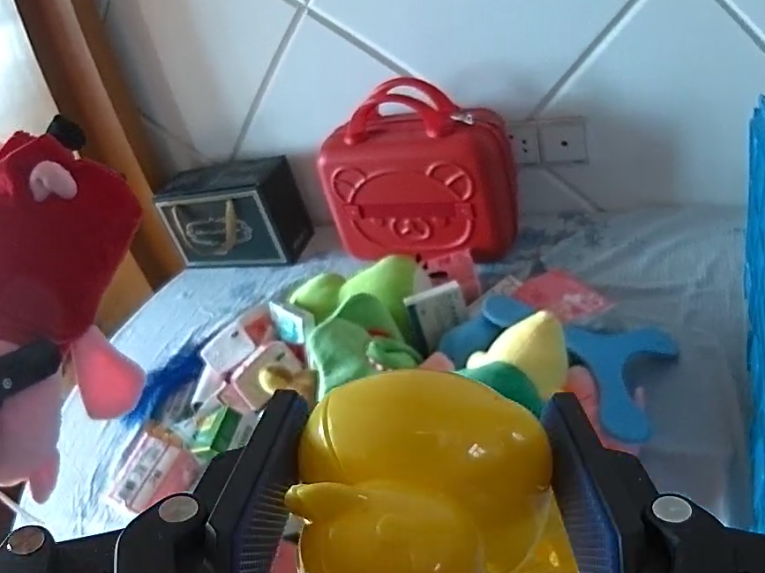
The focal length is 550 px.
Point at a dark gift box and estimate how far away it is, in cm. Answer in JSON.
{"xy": [238, 213], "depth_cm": 91.8}
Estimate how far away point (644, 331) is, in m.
0.618
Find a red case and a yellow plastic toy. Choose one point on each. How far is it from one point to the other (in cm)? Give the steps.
Red case: pixel (424, 182), depth ≈ 77.3 cm
Yellow plastic toy: pixel (424, 496), depth ≈ 9.1 cm
Difference across the image ≈ 14.9 cm
Depth difference = 77.3 − 9.1 = 68.2 cm
Straight-line distance = √(difference across the image² + depth difference²) = √(14.9² + 68.2²) = 69.8 cm
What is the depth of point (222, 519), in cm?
7.5
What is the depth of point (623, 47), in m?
0.757
